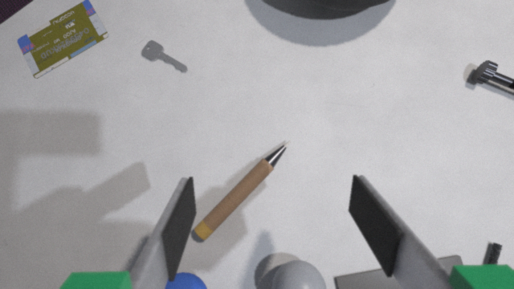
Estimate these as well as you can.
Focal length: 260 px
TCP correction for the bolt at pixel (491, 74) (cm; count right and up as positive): 19.0, 4.9
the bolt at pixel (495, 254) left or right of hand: right
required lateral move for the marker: left
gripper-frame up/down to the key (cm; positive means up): 6.4
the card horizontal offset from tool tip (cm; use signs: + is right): -20.7
